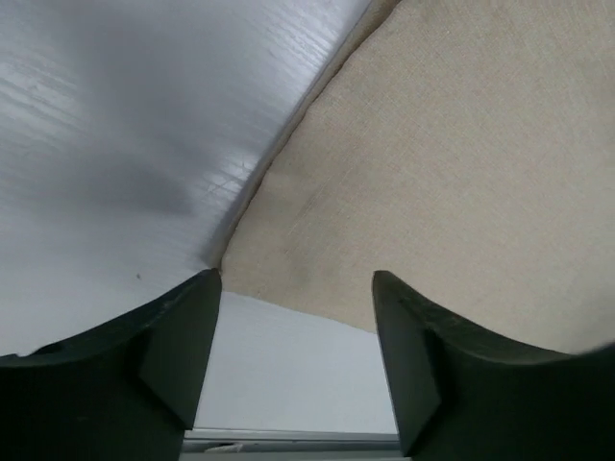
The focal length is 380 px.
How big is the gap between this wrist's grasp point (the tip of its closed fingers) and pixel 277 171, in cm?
5.0

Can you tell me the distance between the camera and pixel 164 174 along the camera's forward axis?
0.153 meters

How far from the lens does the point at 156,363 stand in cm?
9.9

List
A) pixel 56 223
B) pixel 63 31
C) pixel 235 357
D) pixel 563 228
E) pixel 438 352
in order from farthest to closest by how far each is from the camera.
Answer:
pixel 563 228
pixel 235 357
pixel 56 223
pixel 63 31
pixel 438 352

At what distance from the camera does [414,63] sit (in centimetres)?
16.6

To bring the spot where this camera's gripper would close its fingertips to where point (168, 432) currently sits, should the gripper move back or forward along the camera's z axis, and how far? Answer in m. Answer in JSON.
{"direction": "back", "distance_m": 0.042}

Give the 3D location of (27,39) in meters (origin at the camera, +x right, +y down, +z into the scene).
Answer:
(-0.088, -0.061, 0.116)

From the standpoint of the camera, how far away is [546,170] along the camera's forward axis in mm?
232

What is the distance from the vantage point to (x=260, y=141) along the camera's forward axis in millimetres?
160

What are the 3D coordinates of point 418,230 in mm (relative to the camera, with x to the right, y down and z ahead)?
(63, -3, 218)

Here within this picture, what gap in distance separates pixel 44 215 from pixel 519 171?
24.4 centimetres

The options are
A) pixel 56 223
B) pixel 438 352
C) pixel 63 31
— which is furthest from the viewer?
pixel 56 223

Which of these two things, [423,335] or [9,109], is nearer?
[423,335]

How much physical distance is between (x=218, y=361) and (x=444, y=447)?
0.155 metres

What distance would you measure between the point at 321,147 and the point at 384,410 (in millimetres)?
250

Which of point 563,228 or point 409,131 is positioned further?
point 563,228

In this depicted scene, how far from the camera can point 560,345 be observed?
0.394 meters

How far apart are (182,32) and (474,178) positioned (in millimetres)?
167

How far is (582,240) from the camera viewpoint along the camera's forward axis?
0.289 metres

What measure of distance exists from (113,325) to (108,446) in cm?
2.7

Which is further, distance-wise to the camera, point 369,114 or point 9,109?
point 369,114

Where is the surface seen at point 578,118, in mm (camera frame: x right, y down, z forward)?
(157, -69, 218)

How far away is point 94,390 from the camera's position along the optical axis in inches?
2.81

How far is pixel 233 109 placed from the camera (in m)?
0.149

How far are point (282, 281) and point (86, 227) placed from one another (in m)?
0.096

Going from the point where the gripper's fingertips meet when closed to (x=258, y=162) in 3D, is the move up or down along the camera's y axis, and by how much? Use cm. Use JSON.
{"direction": "up", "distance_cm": 4.8}

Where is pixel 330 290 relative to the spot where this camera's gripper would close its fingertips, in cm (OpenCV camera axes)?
(1.7, 1.5, 6.7)
